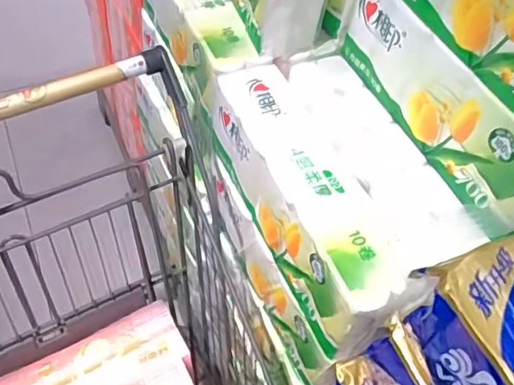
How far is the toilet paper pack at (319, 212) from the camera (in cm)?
67.6
